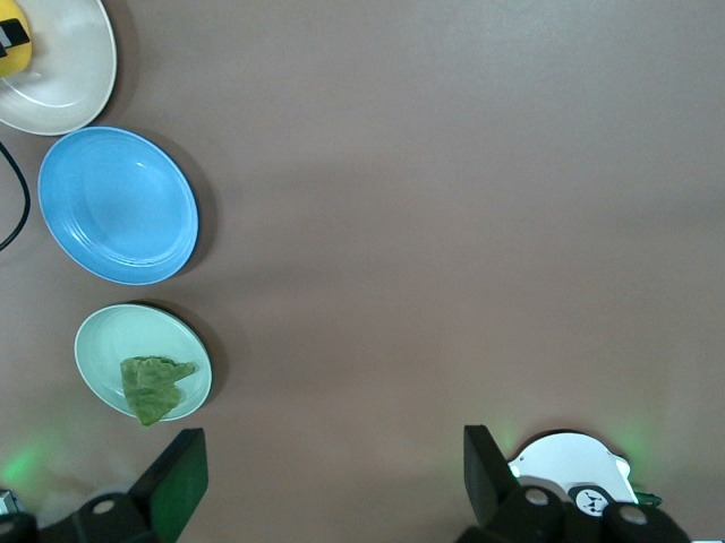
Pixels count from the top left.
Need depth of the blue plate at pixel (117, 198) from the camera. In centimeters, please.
Estimated at 54.2 cm.
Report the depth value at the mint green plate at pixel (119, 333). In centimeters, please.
I'd estimate 62.1 cm.
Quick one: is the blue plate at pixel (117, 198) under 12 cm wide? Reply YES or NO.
NO
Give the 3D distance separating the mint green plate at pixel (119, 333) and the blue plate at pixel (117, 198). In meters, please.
Roughly 0.200 m.
